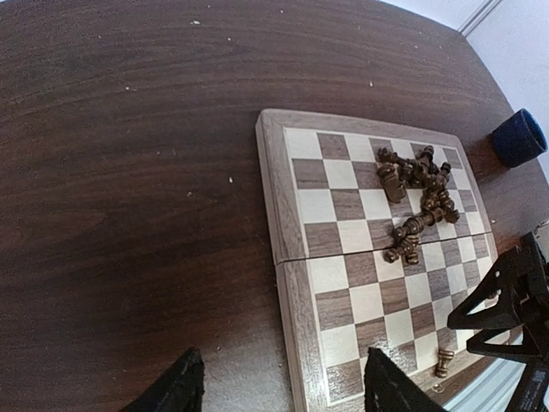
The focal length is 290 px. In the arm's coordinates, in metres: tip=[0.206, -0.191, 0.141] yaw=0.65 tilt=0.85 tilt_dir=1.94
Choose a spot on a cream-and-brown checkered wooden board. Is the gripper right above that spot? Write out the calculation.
Cream-and-brown checkered wooden board: pixel (347, 300)
Going straight down, the gripper lands at: (234, 342)
Offset right in the image ≈ 0.085 m
Offset up in the image ≈ 0.033 m
Image right, in the arm's axes = (cos(yaw), sin(yaw)) = (cos(0.65), sin(0.65)) = (0.796, 0.605)
Image up, in the arm's axes = (-sin(yaw), cos(yaw)) = (-0.605, 0.796)
Move = offset right · image right + offset up · image up = 0.085 · (0.796, 0.605) + 0.033 · (-0.605, 0.796) = (0.048, 0.078) m
New position = tip + move = (0.206, -0.191) + (0.048, 0.078) = (0.254, -0.113) m
Distance to move = √(0.048² + 0.078²) = 0.092 m
Lined up (within 0.02 m)? 0.092 ≥ 0.02, so no
